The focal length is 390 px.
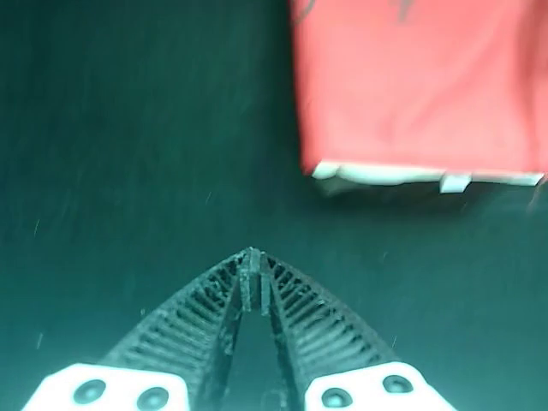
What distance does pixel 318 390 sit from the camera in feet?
0.242

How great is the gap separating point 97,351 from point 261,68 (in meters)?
0.241

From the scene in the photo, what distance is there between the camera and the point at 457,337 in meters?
0.290

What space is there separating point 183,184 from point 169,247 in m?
0.047

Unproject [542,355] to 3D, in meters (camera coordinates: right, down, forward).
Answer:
(0.205, 0.117, 0.290)

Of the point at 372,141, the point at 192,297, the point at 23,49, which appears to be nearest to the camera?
the point at 192,297

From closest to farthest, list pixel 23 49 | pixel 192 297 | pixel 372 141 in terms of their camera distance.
1. pixel 192 297
2. pixel 372 141
3. pixel 23 49

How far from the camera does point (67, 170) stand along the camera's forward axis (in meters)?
0.285

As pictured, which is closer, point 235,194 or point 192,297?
point 192,297

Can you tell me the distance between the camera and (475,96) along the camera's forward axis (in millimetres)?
238

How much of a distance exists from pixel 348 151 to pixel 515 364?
0.216 metres

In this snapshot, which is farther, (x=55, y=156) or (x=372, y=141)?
(x=55, y=156)

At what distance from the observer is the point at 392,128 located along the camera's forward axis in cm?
22.8

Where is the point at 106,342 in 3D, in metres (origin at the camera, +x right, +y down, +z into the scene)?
(-0.121, 0.106, 0.291)

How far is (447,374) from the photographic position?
0.957 ft

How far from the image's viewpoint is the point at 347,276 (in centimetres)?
28.8

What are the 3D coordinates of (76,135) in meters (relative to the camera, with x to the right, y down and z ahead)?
(-0.140, -0.046, 0.284)

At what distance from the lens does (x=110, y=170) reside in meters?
0.285

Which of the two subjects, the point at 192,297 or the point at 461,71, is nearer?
the point at 192,297

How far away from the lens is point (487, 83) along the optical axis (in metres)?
0.239

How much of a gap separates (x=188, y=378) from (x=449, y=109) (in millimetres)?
220

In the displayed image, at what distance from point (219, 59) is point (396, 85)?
0.126 meters

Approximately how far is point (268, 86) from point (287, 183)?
0.071m
